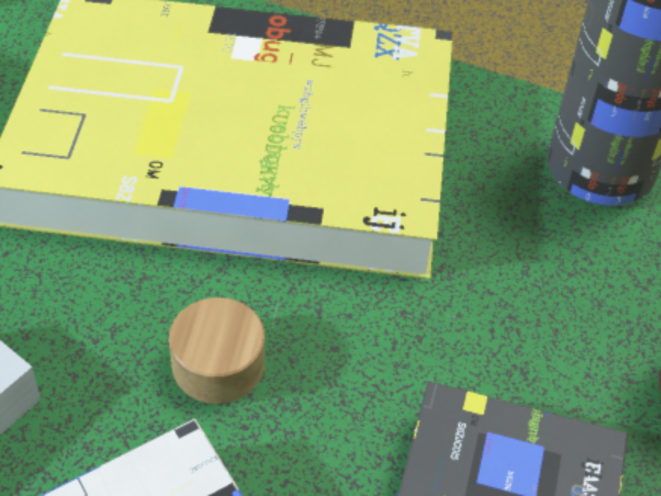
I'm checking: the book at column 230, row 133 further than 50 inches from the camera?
no

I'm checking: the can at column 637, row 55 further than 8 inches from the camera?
yes

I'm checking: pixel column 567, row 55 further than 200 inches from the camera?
no

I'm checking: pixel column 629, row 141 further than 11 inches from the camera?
yes

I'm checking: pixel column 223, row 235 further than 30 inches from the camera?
no

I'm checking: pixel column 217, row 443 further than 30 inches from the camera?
no

